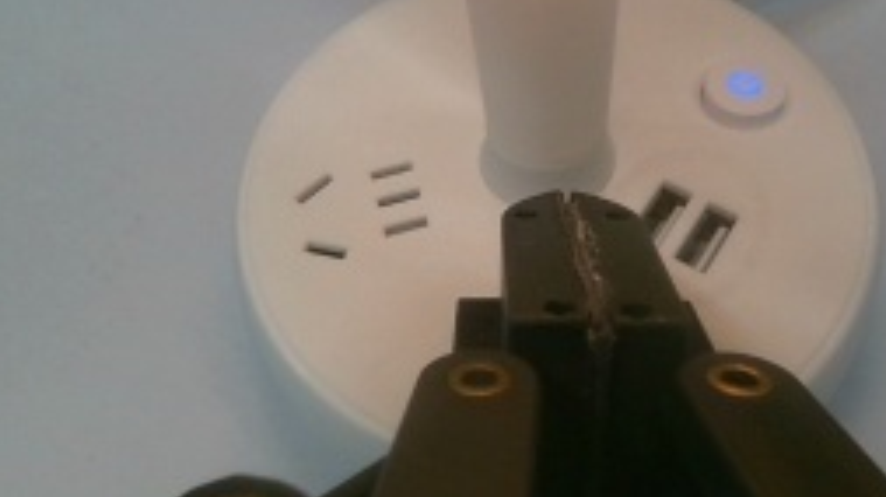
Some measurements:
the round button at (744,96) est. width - 15 mm.
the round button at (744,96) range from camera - 141 mm.
